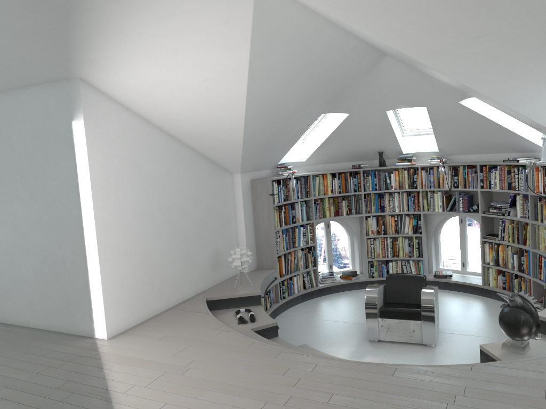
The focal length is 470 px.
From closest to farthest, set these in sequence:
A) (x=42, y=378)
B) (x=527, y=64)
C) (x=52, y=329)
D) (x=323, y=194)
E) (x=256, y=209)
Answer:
(x=527, y=64) < (x=42, y=378) < (x=52, y=329) < (x=256, y=209) < (x=323, y=194)

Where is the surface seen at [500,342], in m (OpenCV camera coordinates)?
(2.13, 1.42, 4.43)

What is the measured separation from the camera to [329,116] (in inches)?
286

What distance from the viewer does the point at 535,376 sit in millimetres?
3430

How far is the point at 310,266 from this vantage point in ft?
25.4

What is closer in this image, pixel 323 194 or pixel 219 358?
pixel 219 358

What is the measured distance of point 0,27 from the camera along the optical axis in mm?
3863

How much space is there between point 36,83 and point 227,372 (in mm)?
3398

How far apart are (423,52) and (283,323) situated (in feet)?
14.6

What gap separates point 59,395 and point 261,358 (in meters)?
1.62

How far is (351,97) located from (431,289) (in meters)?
2.76

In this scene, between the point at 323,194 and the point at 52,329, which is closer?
the point at 52,329

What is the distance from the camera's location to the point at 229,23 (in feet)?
11.3

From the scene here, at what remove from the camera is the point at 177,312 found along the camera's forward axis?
5.44 meters

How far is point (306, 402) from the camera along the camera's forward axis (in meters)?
3.31

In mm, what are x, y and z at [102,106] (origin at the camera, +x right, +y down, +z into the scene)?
(-1727, -848, 4792)

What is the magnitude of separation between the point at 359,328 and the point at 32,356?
3.93 metres

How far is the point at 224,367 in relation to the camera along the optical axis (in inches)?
156

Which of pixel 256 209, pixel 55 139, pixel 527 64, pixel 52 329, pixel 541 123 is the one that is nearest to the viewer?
pixel 527 64

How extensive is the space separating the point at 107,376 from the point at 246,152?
315 centimetres

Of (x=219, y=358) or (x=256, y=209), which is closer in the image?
(x=219, y=358)

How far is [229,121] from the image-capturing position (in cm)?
513

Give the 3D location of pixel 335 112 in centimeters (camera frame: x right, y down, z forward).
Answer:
(90, -112, 676)
